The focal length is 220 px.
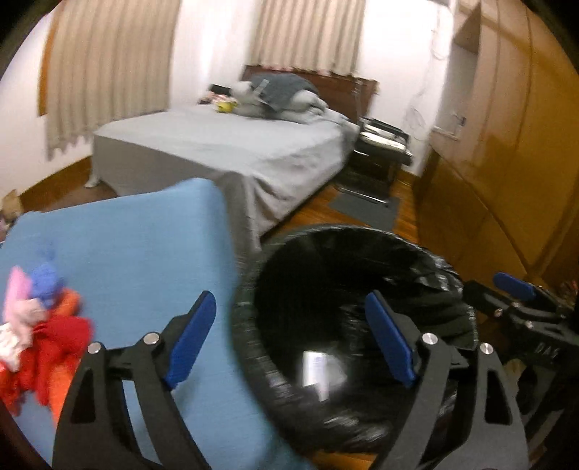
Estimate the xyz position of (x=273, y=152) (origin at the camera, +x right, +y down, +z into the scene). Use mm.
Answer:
(-74, -346, 863)

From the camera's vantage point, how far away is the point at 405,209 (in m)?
1.736

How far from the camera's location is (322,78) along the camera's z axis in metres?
2.078

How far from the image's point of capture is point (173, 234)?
30.2 centimetres

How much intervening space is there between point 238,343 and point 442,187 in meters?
1.490

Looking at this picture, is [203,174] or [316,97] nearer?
[203,174]

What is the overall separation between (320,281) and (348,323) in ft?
0.305

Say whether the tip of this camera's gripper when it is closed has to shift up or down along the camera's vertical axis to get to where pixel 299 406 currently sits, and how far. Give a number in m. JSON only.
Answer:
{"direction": "down", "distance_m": 0.091}

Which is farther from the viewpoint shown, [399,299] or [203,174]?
[203,174]

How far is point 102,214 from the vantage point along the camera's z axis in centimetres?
30.4

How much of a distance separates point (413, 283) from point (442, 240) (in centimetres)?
85.5

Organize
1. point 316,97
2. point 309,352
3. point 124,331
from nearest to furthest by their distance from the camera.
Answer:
point 124,331, point 309,352, point 316,97

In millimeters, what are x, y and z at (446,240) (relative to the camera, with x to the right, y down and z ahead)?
(744, 15, 884)

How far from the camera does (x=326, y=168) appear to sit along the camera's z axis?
148.7 centimetres

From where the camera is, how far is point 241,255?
0.835 meters

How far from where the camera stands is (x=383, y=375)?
0.884 ft

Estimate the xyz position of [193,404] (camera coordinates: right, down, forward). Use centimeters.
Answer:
(-8.4, 14.3, 13.6)

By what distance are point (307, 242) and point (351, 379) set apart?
0.760 feet

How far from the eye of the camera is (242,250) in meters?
0.818

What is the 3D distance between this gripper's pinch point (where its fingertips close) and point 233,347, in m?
0.100

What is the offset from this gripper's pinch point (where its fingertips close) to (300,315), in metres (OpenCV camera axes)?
(0.014, 0.086, 0.197)

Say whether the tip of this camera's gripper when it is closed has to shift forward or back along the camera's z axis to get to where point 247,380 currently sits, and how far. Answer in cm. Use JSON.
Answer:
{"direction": "forward", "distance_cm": 2.9}

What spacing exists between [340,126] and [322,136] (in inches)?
23.35

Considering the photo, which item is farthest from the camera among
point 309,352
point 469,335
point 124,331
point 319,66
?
point 319,66

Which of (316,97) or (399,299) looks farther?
(316,97)

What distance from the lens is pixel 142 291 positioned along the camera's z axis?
0.214 meters

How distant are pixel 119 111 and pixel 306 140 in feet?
6.980
